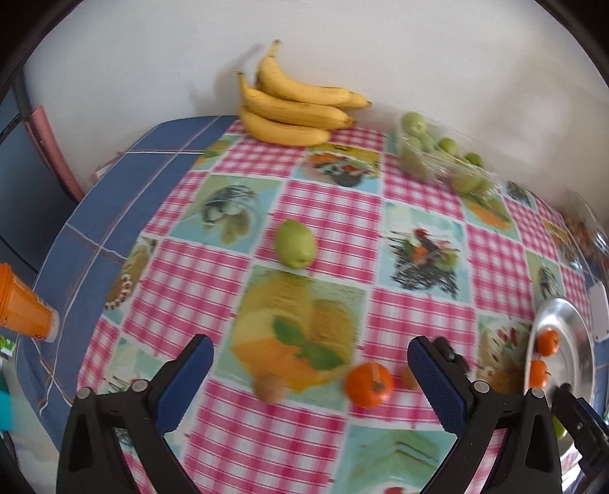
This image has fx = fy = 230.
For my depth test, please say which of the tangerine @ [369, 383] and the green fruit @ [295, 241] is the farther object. the green fruit
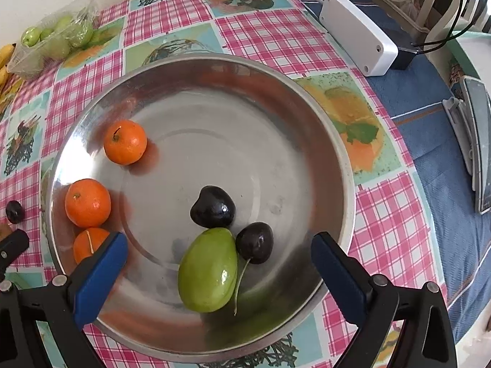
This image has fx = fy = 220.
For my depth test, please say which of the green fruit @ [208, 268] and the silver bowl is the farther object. the silver bowl
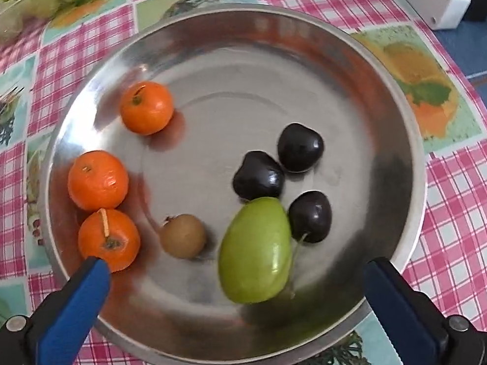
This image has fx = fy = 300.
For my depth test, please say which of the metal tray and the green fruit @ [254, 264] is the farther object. the metal tray
